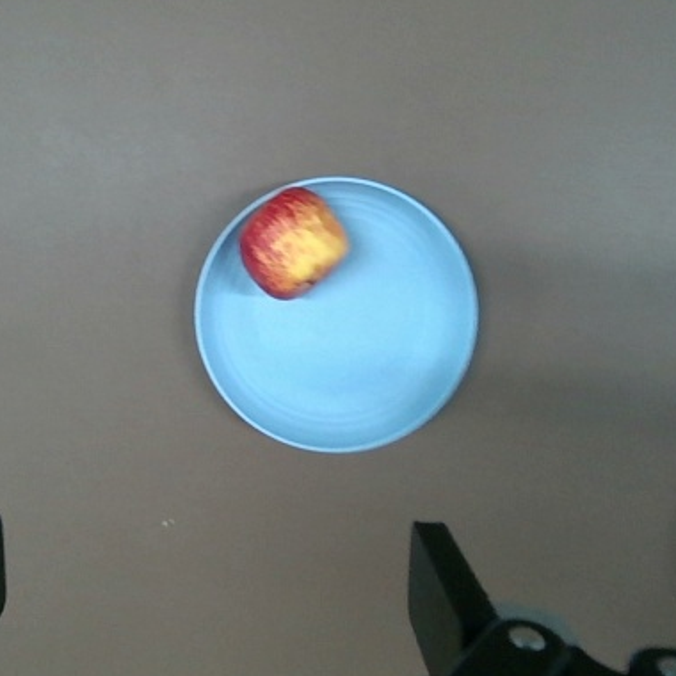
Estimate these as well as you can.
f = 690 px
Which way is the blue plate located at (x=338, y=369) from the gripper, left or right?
right
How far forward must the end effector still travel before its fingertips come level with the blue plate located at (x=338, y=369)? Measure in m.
0.355 m
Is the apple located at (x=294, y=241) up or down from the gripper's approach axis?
up
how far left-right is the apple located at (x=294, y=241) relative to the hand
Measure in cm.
right: 3.8 cm
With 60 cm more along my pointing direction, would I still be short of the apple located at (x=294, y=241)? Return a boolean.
false
